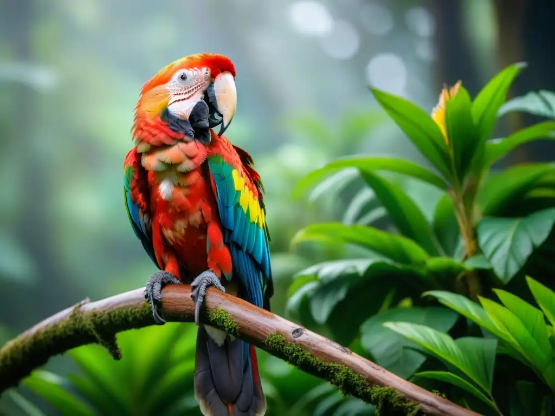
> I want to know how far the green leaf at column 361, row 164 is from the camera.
95.4 centimeters.
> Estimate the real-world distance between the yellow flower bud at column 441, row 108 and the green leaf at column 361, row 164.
14.5 centimeters.
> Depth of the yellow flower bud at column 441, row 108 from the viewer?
96.1 centimeters.
